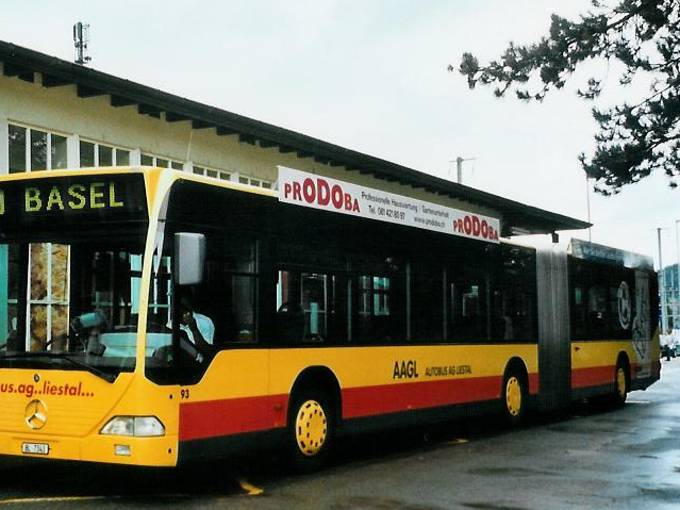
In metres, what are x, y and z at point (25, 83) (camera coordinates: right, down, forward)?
(-4.51, -2.46, 13.97)

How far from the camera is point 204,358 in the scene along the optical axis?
30.2ft

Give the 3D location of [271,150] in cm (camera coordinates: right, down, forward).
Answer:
(-137, -209, 1973)

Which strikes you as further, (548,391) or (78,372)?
(548,391)

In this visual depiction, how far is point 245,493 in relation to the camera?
9.45 m

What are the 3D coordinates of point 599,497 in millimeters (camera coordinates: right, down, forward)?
(2408, 2253, 9254)

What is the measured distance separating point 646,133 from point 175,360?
32.2 ft

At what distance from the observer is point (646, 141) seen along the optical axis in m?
15.8

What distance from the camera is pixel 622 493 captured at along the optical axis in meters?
9.50

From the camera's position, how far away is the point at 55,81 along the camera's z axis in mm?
14121

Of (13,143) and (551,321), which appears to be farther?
(551,321)

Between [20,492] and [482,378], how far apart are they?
25.5 feet

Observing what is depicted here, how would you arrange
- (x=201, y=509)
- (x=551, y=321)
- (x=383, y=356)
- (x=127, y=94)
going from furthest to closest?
1. (x=551, y=321)
2. (x=127, y=94)
3. (x=383, y=356)
4. (x=201, y=509)

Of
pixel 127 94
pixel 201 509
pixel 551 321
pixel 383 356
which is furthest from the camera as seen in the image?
pixel 551 321

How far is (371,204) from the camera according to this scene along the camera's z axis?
1251 cm

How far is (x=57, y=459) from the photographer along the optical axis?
8.80m

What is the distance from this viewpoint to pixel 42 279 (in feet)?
31.1

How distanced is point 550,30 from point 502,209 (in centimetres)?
1702

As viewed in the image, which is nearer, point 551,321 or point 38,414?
point 38,414

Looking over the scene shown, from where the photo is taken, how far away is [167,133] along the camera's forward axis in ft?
55.0

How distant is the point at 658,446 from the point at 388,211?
4.81 m

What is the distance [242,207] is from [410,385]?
4196 mm

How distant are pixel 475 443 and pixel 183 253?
21.9 ft
